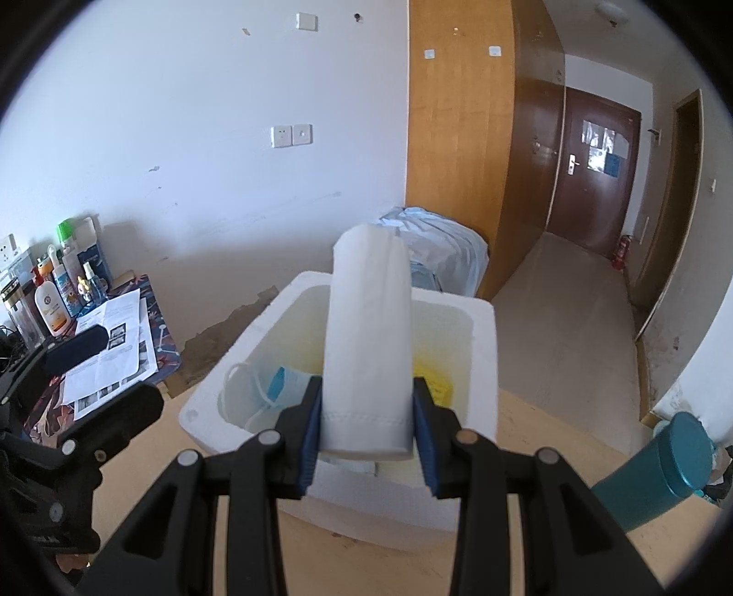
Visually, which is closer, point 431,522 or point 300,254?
point 431,522

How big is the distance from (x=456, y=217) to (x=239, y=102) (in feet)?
3.900

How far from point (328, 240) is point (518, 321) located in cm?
127.8

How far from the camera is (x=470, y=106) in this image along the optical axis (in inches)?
40.15

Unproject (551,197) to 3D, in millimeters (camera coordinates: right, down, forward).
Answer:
(2325, -1444, 2756)

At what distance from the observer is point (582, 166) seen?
2.272 metres

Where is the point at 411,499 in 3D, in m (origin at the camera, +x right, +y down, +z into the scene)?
(0.019, 0.082, 0.102)

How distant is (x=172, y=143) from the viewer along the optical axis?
22.99 inches

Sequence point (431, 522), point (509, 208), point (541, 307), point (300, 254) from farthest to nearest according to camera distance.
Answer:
point (541, 307)
point (509, 208)
point (300, 254)
point (431, 522)

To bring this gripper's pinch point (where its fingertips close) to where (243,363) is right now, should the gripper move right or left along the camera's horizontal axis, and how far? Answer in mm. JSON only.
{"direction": "left", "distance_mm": 81}

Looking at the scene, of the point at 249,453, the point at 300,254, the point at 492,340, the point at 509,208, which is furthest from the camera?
the point at 509,208

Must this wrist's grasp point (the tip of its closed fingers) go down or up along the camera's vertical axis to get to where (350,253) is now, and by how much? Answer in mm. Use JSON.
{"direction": "up", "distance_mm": 65}

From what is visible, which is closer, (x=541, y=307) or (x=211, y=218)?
(x=211, y=218)

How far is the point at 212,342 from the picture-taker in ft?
3.322

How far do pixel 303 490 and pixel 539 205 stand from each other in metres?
2.781

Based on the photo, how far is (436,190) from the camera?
140.6cm

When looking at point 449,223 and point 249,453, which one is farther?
point 449,223

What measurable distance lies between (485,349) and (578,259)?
3.295m

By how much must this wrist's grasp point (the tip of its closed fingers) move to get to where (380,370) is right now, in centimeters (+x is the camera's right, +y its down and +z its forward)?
(0.4, -1.5, -2.7)

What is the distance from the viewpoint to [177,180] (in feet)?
2.171

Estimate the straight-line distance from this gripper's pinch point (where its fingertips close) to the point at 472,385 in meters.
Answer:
0.066

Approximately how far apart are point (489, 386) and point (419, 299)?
9.4 centimetres

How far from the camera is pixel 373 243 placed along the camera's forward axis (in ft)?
0.447

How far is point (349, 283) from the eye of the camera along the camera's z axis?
0.411 feet

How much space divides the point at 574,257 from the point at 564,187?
0.956m

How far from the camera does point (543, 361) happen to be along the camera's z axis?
1.348 metres

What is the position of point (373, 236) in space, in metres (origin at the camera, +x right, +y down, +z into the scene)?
(0.003, -0.038, 0.139)
